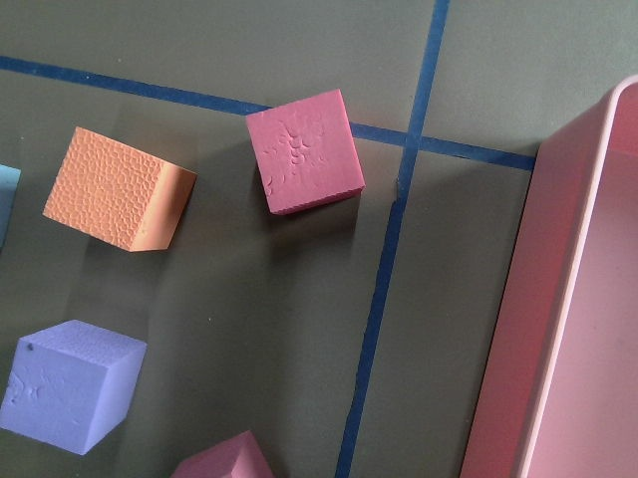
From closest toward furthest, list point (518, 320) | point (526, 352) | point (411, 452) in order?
point (526, 352)
point (518, 320)
point (411, 452)

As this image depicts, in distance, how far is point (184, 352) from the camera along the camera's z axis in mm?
340

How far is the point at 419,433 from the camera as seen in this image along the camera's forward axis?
33.3 cm

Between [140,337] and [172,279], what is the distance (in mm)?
50

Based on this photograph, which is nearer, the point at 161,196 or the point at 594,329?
the point at 161,196

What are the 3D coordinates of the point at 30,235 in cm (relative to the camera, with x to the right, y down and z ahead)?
(-21.7, -0.1, 34.5)

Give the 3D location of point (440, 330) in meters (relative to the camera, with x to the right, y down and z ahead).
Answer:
(0.087, 0.067, 0.331)

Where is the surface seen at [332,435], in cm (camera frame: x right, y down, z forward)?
(1.0, 14.5, 33.6)

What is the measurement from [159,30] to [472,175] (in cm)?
25.1

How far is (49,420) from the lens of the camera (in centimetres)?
28.6

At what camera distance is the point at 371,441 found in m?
0.34

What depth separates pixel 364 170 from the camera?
33.1cm

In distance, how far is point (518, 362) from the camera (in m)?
0.27

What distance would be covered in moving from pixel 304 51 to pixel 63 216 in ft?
0.64

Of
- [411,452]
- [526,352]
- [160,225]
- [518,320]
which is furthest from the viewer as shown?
[411,452]

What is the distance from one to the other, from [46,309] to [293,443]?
211 mm

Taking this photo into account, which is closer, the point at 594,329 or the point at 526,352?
the point at 526,352

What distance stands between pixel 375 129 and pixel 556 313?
171mm

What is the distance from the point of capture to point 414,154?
1.079 ft

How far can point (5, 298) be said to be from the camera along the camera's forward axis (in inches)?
13.65

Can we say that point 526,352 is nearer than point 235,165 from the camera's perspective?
Yes

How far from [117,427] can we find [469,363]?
10.41 inches

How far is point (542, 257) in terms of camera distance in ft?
0.88
